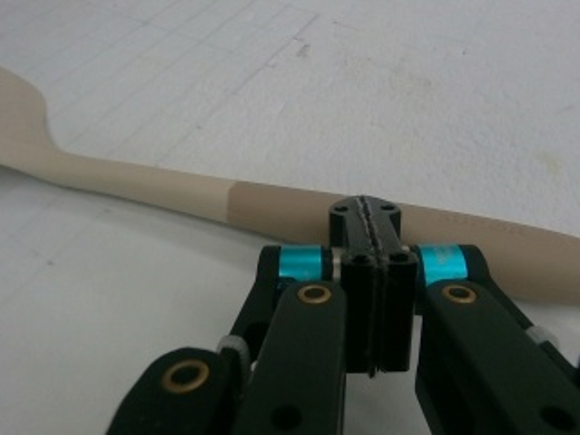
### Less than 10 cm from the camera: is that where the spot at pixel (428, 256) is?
yep

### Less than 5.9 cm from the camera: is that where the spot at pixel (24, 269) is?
nope

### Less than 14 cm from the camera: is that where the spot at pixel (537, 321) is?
yep

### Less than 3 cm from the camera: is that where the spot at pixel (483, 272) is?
nope

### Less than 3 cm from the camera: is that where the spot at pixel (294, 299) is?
nope

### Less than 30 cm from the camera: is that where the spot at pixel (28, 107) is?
yep

